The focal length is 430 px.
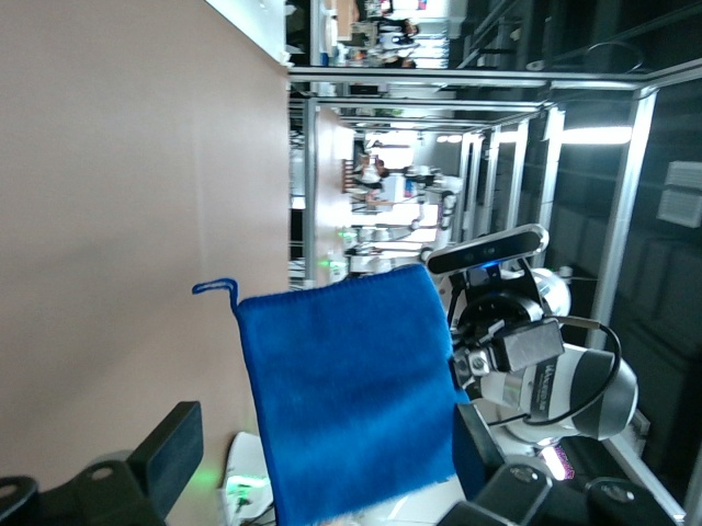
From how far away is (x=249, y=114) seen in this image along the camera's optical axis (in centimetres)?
104.9

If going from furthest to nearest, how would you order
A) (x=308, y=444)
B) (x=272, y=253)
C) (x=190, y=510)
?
(x=272, y=253) > (x=190, y=510) > (x=308, y=444)

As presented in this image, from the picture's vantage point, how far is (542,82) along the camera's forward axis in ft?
4.254

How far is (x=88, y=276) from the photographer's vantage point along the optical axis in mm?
488

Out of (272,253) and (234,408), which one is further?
(272,253)

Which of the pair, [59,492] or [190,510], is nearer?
[59,492]

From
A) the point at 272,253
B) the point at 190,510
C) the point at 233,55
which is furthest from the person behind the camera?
the point at 272,253

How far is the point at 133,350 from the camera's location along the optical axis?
1.919 feet

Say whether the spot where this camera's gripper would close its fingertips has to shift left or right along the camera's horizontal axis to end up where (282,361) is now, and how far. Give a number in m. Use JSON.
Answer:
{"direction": "left", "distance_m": 0.026}

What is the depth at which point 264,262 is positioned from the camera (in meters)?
1.241

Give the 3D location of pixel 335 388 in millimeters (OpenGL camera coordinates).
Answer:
(-10, -62, -219)

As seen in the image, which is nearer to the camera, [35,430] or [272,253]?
[35,430]

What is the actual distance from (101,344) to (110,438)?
0.127 metres

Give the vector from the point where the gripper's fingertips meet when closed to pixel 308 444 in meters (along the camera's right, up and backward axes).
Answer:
(-0.012, -0.026, -0.047)

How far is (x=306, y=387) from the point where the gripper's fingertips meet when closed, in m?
0.054

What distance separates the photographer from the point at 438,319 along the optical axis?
240mm

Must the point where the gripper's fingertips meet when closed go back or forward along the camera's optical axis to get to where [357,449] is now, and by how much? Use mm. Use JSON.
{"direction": "forward", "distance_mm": 52}

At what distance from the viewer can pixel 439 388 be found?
9.08 inches

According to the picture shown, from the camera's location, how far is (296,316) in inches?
8.76

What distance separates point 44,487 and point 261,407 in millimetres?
386

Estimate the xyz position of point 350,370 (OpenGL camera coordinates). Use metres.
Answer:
(-0.002, -0.054, -0.223)

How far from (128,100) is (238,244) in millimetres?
488

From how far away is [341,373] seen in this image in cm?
22.2

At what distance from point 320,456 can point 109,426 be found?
0.451m

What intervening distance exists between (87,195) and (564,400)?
0.539 m

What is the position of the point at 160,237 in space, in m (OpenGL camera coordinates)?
(-0.296, 0.047, -0.647)

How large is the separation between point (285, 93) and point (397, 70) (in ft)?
1.243
